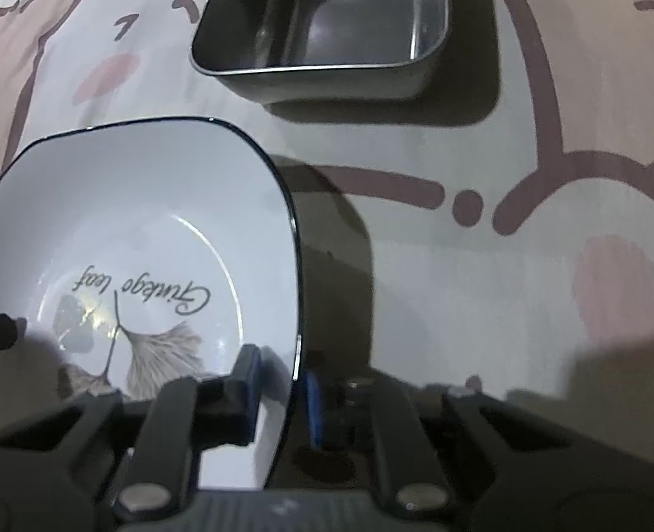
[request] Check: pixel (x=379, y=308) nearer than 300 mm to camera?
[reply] yes
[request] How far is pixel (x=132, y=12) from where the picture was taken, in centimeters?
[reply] 26.6 cm
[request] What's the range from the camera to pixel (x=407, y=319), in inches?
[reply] 6.9 in
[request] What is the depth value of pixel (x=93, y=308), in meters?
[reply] 0.207 m
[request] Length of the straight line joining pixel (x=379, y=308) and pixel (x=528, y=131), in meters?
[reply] 0.096 m
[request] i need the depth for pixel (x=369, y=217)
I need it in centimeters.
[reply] 18.8 cm
